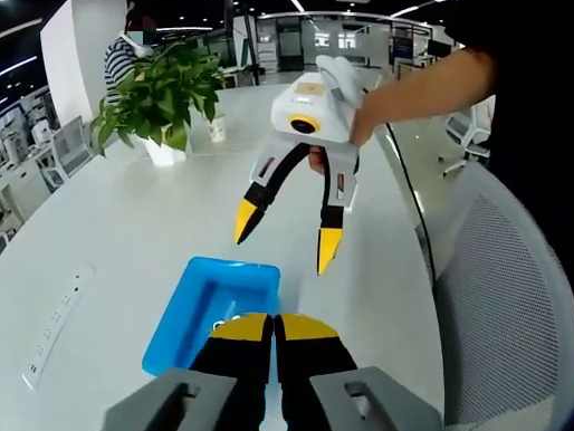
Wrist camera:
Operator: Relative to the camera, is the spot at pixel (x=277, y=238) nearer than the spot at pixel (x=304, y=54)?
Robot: yep
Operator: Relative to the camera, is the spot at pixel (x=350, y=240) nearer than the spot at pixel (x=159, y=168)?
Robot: yep
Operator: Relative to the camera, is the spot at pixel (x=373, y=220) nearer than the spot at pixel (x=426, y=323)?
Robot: nope
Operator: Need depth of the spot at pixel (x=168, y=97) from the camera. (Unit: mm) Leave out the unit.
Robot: 426
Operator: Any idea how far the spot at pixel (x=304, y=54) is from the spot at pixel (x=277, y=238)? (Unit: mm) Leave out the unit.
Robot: 6083
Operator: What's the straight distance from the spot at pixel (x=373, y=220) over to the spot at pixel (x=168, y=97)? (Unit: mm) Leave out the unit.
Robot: 496
